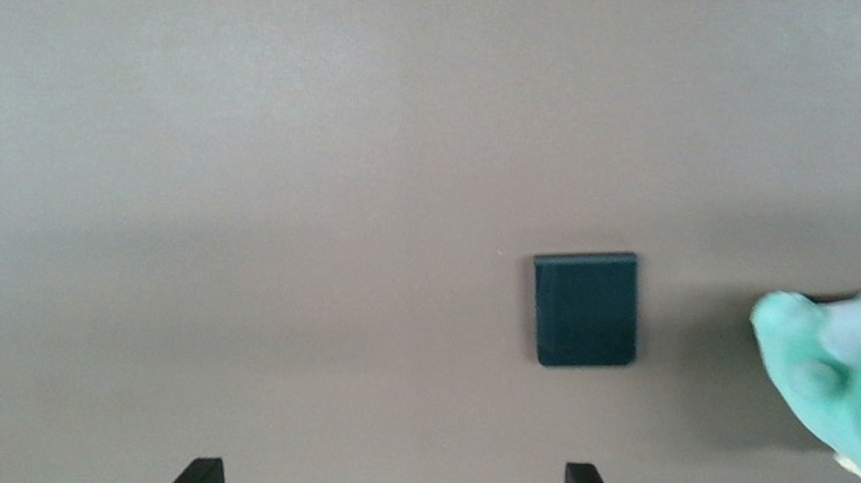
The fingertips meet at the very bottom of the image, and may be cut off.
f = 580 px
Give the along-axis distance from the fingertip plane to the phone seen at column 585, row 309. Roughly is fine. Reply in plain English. The phone seen at column 585, row 309 lies ahead of the gripper tips, along the gripper axis, by 10 in.
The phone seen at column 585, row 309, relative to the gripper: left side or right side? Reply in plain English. Measured against the claw, the phone seen at column 585, row 309 lies right.
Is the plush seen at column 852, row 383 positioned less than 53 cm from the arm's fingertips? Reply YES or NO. YES
